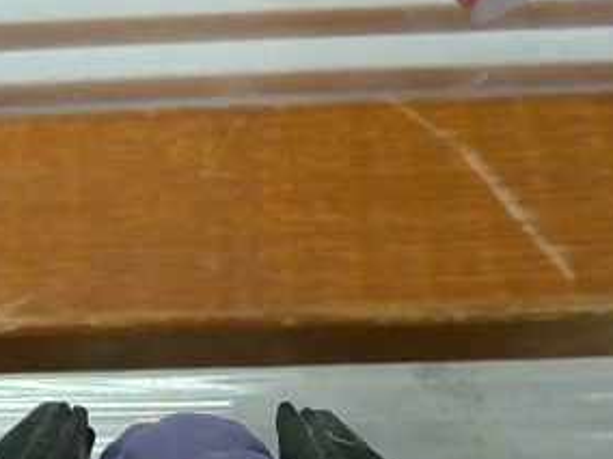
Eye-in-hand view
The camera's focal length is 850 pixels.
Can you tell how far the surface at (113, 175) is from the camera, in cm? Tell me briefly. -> Measured from the camera, the surface at (113, 175) is 6.4 centimeters away.
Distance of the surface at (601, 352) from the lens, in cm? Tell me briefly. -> The surface at (601, 352) lies at roughly 6.6 centimeters from the camera.
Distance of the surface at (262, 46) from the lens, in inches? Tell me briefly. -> The surface at (262, 46) is at a depth of 3.1 inches.
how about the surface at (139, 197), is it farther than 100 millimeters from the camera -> No.
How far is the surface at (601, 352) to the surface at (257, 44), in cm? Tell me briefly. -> The real-world distance between the surface at (601, 352) and the surface at (257, 44) is approximately 3.9 centimeters.
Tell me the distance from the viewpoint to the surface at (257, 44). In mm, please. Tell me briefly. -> The surface at (257, 44) lies at roughly 78 millimeters from the camera.
